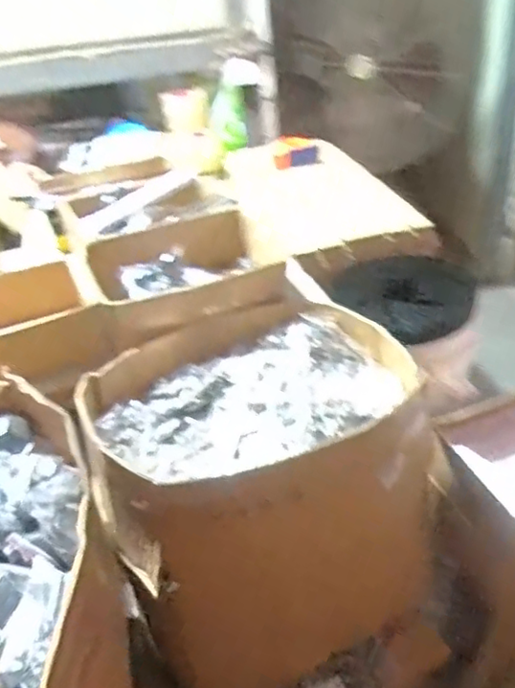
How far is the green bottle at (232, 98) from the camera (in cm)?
177.3
